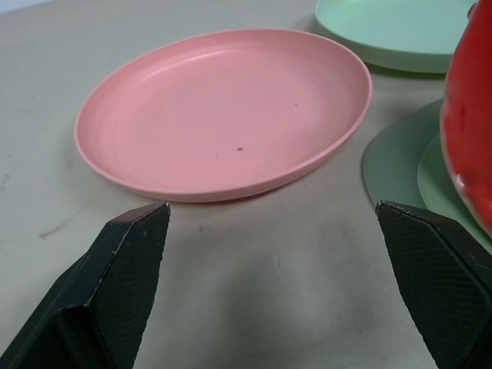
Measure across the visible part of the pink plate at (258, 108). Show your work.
True span ≈ 17.9 cm
Endpoints: (75, 143), (371, 88)
Apparent span = √((371 - 75)² + (143 - 88)²) = 301 px
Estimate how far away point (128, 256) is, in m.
0.07
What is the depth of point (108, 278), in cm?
6.2
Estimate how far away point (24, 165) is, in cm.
21.8
